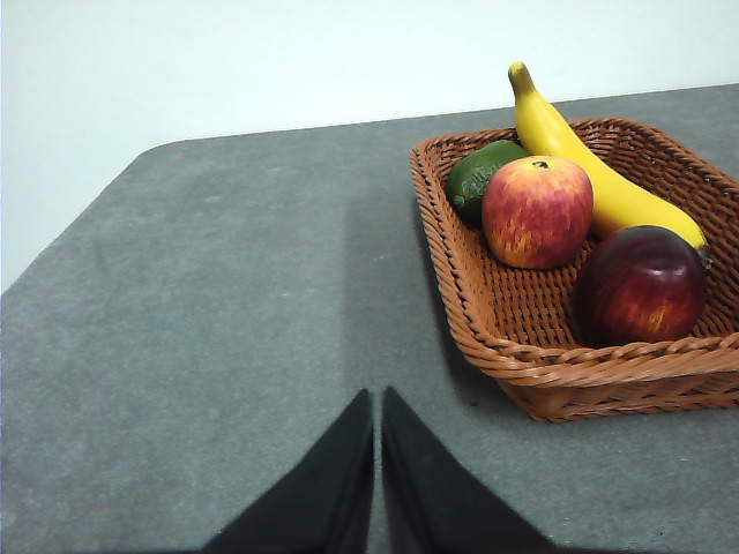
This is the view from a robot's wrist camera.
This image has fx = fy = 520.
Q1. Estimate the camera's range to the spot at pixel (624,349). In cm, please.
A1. 22.3cm

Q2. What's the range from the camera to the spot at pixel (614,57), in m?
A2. 0.679m

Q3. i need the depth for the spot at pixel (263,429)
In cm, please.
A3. 27.4cm

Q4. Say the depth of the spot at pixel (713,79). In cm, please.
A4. 70.1cm

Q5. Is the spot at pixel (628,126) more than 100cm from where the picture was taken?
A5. No

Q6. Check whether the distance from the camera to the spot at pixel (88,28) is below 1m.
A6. Yes

